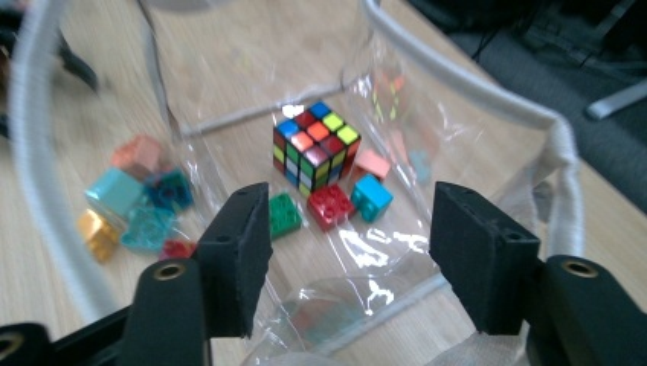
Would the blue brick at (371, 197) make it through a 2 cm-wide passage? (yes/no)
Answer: no
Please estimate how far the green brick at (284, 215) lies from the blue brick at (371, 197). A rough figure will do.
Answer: around 8 cm
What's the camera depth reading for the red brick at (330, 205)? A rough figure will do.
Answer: around 29 cm
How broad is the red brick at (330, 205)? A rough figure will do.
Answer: around 3 cm
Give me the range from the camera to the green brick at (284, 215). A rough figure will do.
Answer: around 28 cm
